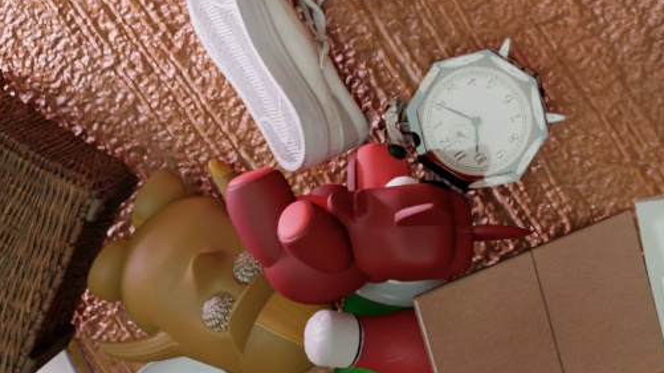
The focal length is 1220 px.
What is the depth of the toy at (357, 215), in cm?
94.4
